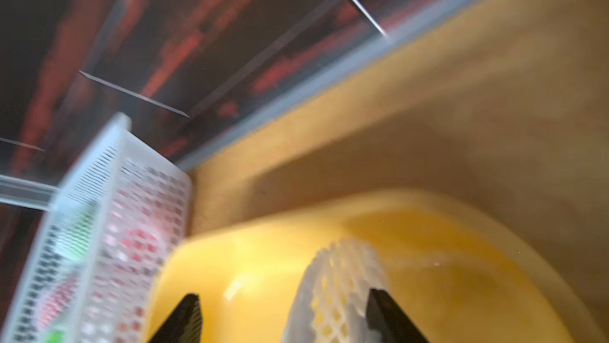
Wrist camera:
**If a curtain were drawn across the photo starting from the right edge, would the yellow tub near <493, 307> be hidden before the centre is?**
Yes

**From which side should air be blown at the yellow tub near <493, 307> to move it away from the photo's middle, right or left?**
Left

